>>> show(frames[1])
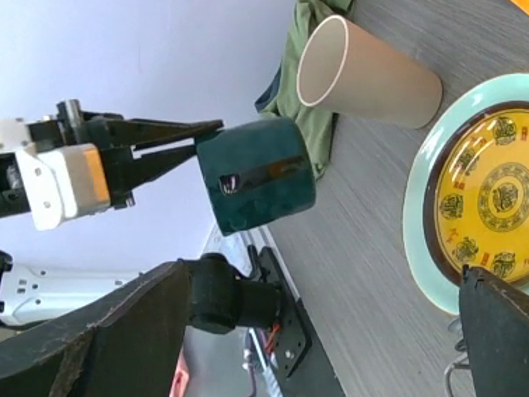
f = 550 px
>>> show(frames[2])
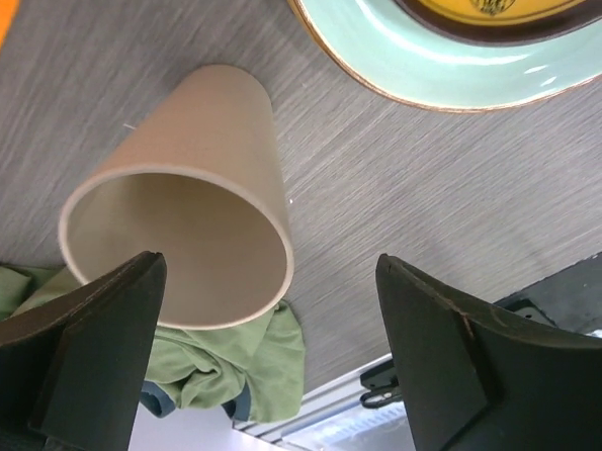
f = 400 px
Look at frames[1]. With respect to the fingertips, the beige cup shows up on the right side of the frame.
